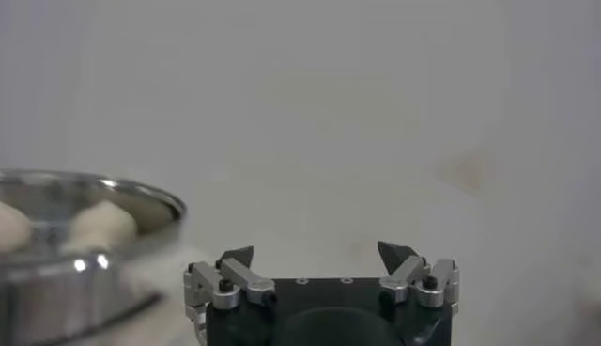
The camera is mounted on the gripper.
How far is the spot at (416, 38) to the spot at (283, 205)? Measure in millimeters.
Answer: around 394 mm
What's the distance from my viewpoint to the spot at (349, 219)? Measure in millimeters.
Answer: around 599 mm
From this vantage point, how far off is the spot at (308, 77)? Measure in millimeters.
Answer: around 590 mm
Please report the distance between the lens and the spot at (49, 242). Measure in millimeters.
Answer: around 389 mm
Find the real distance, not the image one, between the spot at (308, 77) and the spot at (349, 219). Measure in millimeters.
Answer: around 283 mm
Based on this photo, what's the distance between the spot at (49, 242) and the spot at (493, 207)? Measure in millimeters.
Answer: around 678 mm
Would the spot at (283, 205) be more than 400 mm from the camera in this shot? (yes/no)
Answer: yes
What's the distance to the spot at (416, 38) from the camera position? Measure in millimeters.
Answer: around 543 mm
